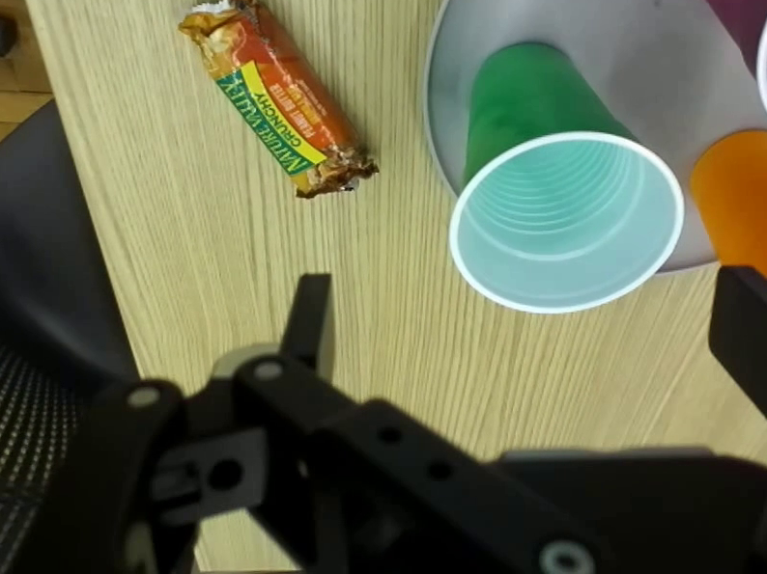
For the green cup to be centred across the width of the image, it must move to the left.
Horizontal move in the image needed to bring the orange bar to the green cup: right.
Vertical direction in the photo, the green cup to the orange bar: up.
